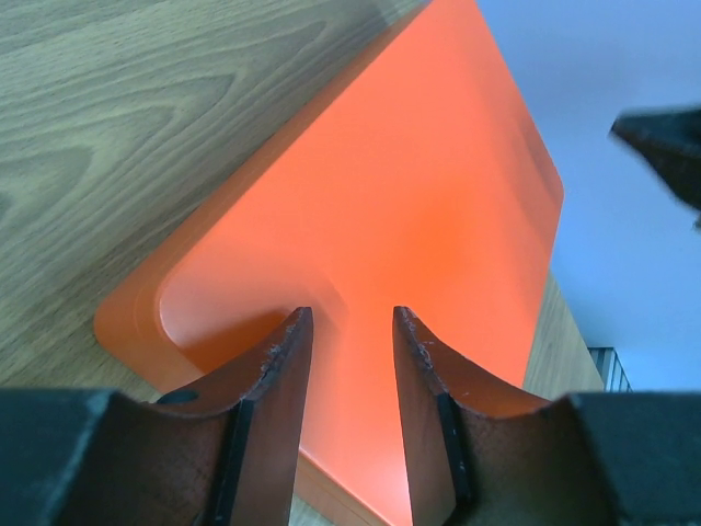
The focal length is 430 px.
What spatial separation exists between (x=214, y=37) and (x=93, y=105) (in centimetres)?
8.0

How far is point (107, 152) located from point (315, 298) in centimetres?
11.0

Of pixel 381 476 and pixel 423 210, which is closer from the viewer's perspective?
pixel 381 476

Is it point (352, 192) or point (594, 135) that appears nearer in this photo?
point (352, 192)

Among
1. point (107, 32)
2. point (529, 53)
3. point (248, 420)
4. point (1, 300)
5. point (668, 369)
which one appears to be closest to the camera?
point (248, 420)

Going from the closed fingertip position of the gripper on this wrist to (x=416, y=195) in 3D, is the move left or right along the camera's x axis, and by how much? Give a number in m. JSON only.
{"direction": "right", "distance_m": 0.033}

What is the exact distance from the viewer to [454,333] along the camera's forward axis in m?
0.218

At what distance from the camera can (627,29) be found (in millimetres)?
383

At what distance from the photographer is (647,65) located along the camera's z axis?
39.0cm

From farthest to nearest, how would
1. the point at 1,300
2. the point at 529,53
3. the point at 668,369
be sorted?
the point at 668,369 → the point at 529,53 → the point at 1,300

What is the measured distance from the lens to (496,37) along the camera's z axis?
1.416ft

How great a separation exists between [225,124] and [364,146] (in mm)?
80

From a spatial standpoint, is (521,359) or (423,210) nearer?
(423,210)

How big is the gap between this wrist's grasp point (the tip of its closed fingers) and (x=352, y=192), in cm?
5.9

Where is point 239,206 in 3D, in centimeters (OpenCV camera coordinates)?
(-3.8, -2.0, 14.2)

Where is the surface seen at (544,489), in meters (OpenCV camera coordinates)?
(0.017, 0.020, 0.038)

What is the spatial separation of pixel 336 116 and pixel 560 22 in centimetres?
34.0

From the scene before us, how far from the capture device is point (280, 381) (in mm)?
96

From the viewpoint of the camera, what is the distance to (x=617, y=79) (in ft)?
1.336

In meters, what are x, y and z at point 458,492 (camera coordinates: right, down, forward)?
(0.015, 0.034, 0.063)

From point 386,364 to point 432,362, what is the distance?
88mm

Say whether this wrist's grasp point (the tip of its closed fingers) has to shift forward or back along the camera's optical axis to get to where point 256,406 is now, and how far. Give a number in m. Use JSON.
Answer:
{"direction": "back", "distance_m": 0.075}

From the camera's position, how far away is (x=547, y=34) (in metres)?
0.411

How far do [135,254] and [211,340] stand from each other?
3.04 inches

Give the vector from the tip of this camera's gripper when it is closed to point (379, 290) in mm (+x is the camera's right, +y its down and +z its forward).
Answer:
(13, -7, 34)

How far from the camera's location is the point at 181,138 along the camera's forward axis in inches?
8.01

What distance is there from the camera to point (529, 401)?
0.071 meters
